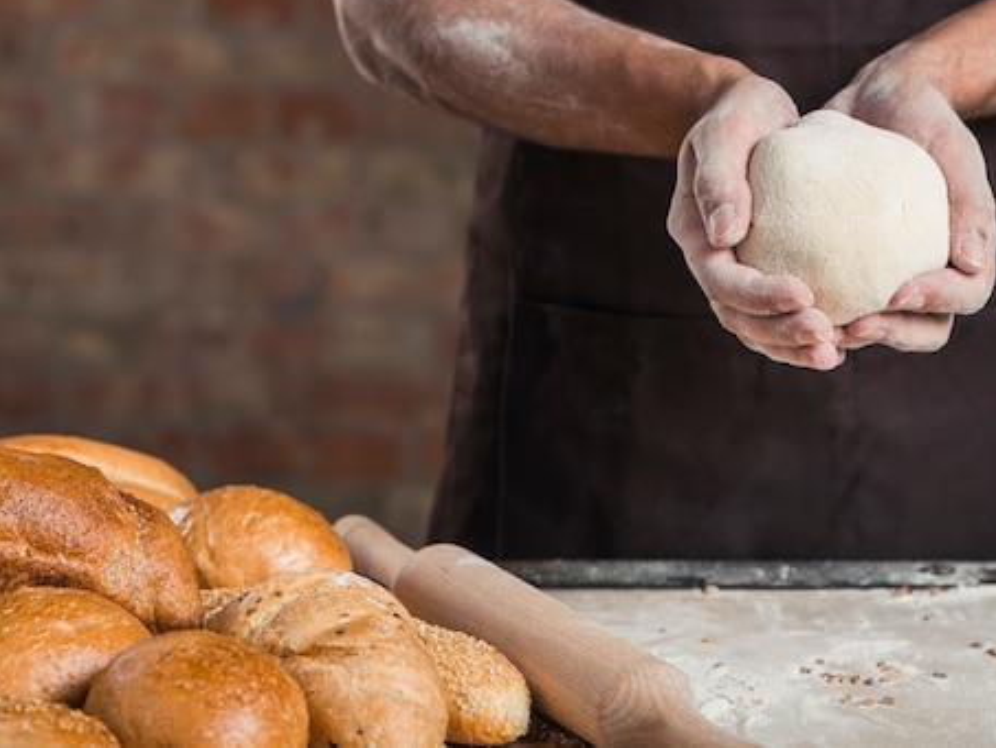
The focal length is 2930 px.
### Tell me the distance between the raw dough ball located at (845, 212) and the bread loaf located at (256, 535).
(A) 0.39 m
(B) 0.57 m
A

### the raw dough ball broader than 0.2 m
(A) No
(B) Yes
A

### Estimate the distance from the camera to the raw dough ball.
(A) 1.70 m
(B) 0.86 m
A

